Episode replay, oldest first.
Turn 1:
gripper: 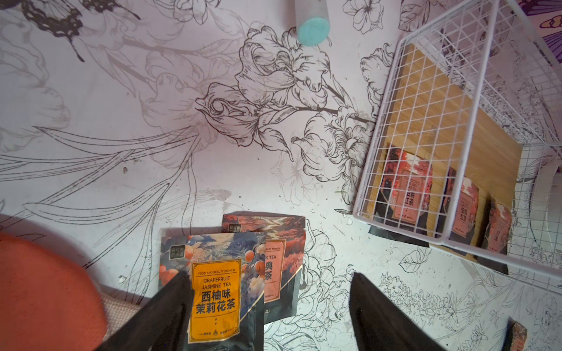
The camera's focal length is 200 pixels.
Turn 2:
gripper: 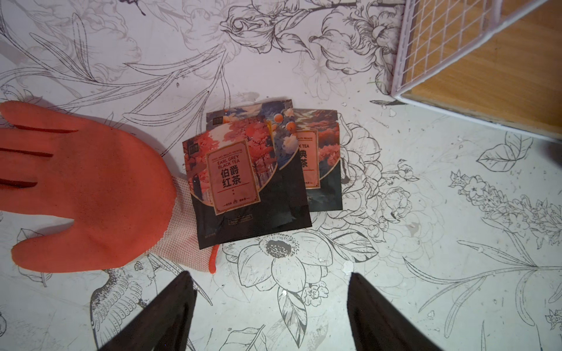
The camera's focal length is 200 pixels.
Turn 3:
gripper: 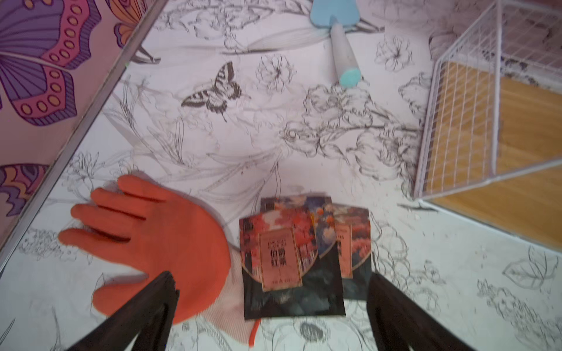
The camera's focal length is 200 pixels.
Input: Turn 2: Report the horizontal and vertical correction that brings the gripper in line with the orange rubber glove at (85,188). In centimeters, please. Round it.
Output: Shift 15 cm left and 1 cm up.
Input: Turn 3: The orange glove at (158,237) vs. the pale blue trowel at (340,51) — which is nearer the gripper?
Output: The orange glove, it's closer.
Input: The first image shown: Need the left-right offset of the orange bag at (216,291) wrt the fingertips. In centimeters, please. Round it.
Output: Around 4 cm left.
